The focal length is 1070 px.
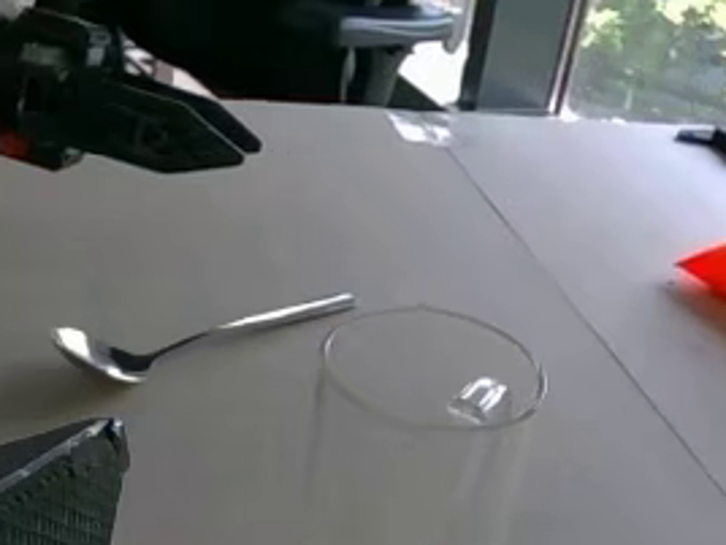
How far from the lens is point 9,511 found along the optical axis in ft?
0.249

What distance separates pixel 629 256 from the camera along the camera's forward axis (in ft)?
2.239

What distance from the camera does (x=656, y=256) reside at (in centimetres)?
68.8

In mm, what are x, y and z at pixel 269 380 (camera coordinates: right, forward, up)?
(-41, 490, -51)

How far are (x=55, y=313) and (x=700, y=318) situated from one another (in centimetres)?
35.8

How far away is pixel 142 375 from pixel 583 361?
228mm

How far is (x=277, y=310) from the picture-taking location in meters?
0.548

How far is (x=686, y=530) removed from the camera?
1.463ft

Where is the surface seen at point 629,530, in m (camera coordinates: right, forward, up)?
(0.113, 0.440, -0.109)

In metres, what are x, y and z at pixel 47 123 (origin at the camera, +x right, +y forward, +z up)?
(-0.126, 0.444, 0.058)

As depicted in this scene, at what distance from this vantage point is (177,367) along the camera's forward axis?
487mm

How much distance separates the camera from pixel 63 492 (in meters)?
0.085

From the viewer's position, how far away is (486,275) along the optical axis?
24.74 inches

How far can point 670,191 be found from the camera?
0.802m
